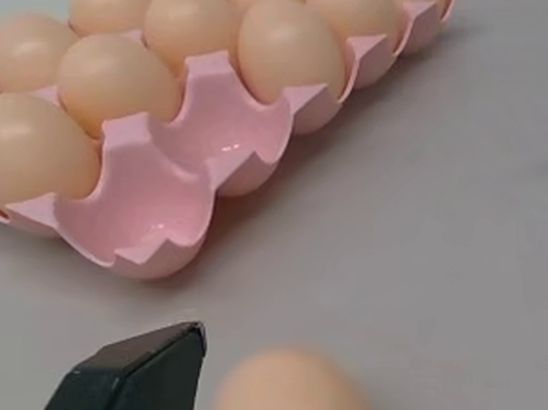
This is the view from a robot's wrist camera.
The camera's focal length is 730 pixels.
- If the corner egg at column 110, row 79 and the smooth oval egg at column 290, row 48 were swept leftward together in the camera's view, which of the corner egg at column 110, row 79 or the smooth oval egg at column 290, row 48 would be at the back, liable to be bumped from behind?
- The smooth oval egg
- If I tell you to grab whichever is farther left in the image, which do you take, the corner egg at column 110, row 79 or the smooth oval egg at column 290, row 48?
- The corner egg
